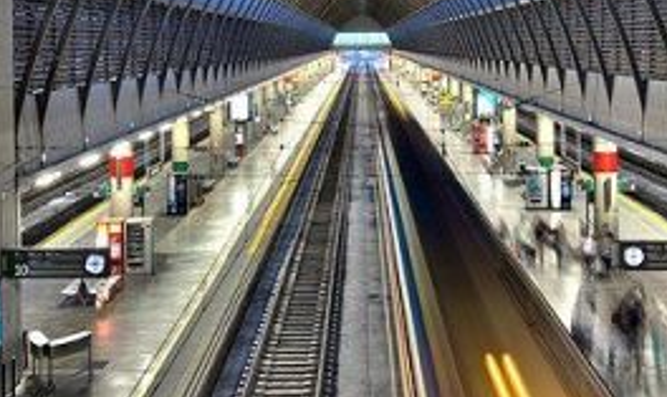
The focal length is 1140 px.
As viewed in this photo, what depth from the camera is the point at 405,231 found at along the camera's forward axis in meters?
41.5

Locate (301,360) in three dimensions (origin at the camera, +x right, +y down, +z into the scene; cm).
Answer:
(-67, 348, 2434)

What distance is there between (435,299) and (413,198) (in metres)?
21.7

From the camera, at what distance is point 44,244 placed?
127ft

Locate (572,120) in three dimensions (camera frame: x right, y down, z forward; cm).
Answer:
(872, -284, 4141)

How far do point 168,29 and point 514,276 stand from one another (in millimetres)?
20151

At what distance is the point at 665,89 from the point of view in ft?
92.2

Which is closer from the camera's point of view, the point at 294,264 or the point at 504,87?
the point at 294,264

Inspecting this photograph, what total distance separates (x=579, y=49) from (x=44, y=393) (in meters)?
27.3

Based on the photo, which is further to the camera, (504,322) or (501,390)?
(504,322)

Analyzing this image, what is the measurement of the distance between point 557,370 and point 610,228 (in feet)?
41.2

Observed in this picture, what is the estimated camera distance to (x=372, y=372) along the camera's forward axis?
23.5m

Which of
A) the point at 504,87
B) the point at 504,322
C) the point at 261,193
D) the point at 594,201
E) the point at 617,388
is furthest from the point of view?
the point at 504,87

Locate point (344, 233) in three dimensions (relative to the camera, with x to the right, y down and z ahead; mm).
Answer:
(438, 1342, 42699)

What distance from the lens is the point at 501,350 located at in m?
25.0

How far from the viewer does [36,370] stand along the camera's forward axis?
22110mm

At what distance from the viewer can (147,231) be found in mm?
32269

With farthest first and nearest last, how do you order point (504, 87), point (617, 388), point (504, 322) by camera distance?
point (504, 87) > point (504, 322) > point (617, 388)

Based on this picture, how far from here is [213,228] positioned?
42.9 m

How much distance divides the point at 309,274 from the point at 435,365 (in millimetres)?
11985

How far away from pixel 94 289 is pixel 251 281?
480 cm

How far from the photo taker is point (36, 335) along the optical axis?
22541mm

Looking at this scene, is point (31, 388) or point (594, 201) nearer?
point (31, 388)
